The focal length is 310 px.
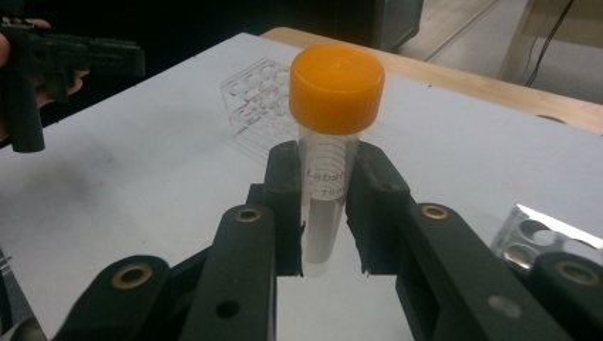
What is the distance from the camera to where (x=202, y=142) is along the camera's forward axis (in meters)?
0.40

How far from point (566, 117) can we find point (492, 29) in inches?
87.03

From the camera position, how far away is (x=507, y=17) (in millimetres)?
2271

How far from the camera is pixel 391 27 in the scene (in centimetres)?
169.0

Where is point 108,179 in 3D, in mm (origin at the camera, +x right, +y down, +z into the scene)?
(-225, 11, 359)

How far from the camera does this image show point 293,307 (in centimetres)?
24.0

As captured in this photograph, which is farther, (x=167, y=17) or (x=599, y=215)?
(x=167, y=17)

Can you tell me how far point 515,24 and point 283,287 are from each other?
8.835 ft

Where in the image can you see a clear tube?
[327,206]

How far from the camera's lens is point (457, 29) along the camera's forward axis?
2.19 meters

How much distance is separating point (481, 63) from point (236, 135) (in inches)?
76.20

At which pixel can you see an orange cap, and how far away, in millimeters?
(337, 87), 65 millimeters

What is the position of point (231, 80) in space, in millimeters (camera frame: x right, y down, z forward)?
(-81, -104, 357)

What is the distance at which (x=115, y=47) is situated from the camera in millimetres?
263

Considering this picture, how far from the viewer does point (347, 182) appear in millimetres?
90

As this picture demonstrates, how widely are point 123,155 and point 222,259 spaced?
1.282ft

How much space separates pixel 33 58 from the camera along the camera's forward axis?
0.813 ft

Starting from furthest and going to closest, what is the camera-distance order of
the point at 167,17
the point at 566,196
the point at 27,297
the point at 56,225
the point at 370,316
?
the point at 167,17, the point at 56,225, the point at 566,196, the point at 27,297, the point at 370,316
